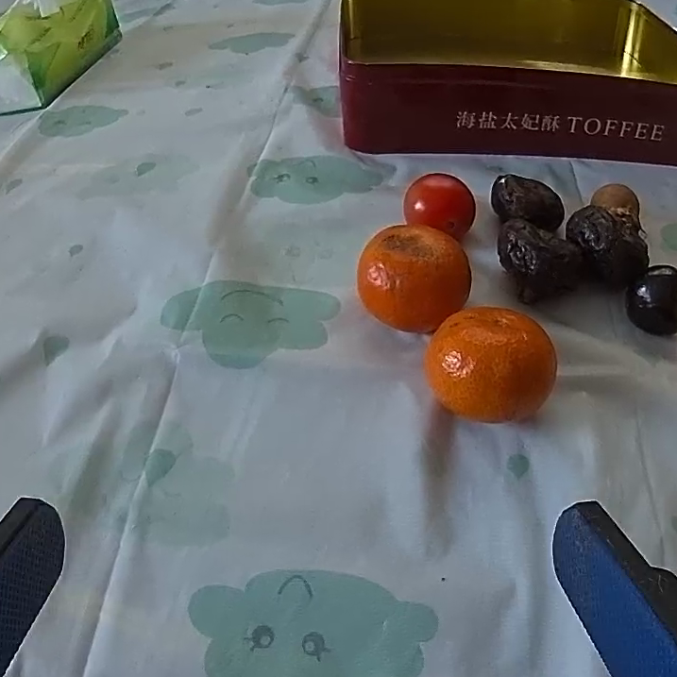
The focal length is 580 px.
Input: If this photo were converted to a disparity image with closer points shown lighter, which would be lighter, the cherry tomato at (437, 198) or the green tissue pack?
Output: The cherry tomato.
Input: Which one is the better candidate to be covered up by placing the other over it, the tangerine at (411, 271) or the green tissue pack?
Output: The tangerine.
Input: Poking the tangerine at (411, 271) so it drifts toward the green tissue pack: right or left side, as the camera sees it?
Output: Right.
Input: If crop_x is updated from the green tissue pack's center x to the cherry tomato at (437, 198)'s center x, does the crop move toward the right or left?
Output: Right.
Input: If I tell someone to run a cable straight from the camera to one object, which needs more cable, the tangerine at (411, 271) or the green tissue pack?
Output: The green tissue pack.
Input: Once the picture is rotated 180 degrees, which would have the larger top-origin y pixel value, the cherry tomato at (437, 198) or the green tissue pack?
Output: The green tissue pack.
